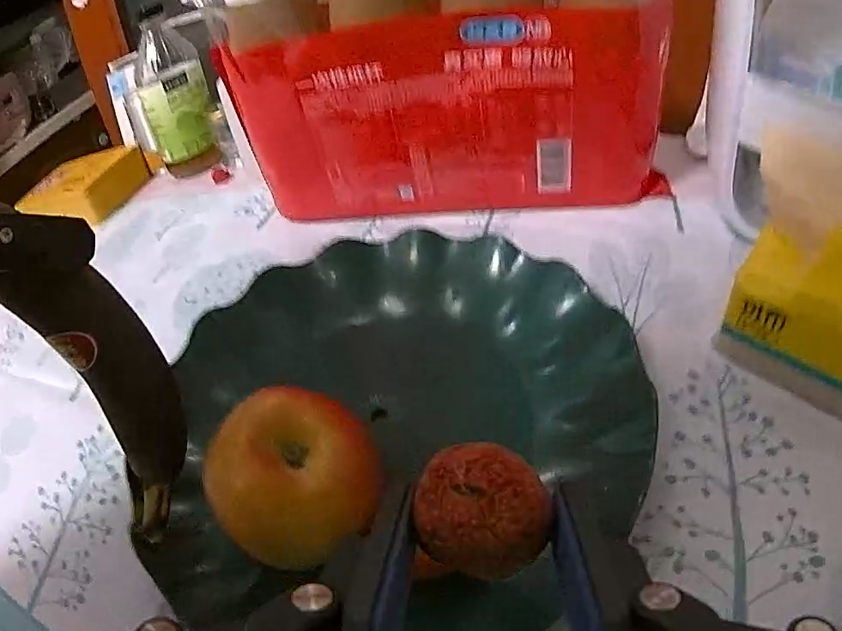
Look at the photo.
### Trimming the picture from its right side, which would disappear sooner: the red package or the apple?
The red package

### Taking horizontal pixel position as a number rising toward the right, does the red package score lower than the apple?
No

